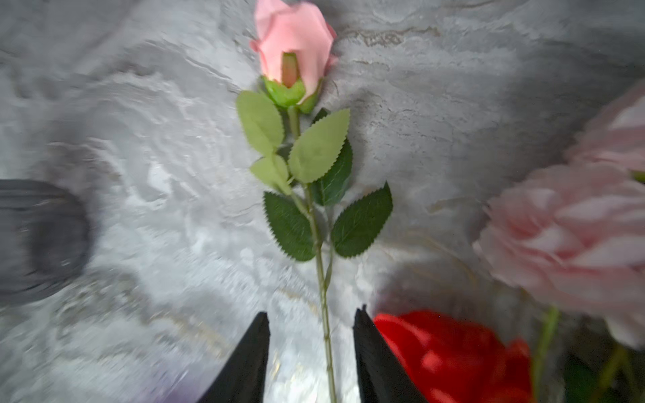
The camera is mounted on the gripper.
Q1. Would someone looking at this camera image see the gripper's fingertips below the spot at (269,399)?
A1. No.

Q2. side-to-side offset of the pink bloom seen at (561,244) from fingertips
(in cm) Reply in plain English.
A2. To be in line with the pink bloom seen at (561,244), the fingertips should slide 10.5 cm to the right.

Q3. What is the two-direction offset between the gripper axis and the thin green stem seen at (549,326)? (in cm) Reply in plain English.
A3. To center the thin green stem seen at (549,326) on the tool axis, the gripper moves 13.8 cm to the right and 3.4 cm down.

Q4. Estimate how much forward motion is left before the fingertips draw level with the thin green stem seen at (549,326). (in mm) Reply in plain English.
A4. Along where the gripper points, the separation between its tips and the thin green stem seen at (549,326) is 25 mm.

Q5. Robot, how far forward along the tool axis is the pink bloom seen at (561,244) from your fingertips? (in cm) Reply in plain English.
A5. Looking down the gripper's axis, the fingertips are behind the pink bloom seen at (561,244) by 1.6 cm.

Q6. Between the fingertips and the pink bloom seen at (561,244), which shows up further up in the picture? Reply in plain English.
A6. In the picture, the pink bloom seen at (561,244) appears further up.

